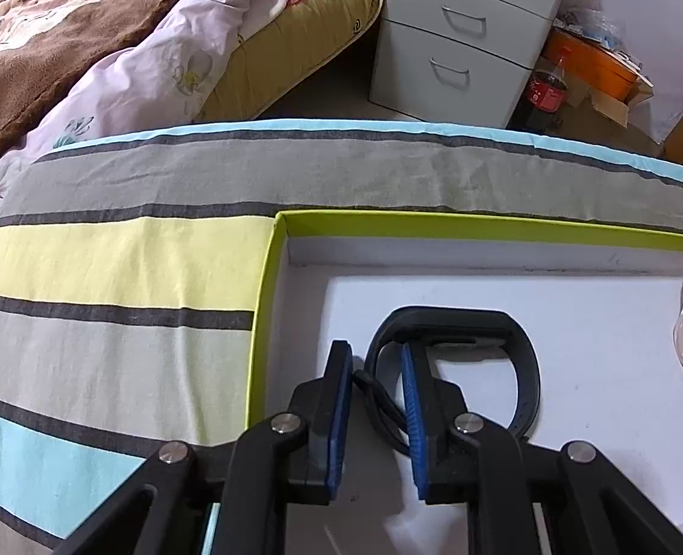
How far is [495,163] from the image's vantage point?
18.3 centimetres

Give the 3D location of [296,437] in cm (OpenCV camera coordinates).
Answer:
(-1.0, 3.4, 7.4)

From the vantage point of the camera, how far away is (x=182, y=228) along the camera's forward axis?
15.4 centimetres

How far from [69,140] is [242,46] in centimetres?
31.7

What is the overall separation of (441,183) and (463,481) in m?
0.142

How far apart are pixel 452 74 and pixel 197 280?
0.864 m

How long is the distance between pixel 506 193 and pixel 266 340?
0.459ft

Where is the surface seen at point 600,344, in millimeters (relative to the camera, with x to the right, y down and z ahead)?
(115, 32, 135)

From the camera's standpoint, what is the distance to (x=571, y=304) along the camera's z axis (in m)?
0.143

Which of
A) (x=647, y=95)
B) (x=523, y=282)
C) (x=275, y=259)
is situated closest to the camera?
(x=275, y=259)

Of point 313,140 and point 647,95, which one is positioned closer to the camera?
point 313,140

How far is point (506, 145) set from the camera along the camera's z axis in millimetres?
190

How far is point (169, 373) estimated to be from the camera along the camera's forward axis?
12.5 cm

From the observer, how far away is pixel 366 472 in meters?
0.112

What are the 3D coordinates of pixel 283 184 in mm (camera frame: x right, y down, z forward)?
(-27, -43, 167)

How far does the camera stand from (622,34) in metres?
0.710

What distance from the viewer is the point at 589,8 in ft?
2.347

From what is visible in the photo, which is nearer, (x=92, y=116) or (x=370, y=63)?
(x=92, y=116)

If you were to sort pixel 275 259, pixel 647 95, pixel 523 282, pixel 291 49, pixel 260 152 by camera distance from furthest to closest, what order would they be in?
pixel 647 95 > pixel 291 49 > pixel 260 152 > pixel 523 282 > pixel 275 259

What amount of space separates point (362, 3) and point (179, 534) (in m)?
0.870

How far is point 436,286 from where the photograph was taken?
0.476ft

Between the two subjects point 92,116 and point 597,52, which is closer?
point 92,116

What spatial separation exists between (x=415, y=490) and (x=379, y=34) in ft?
3.094
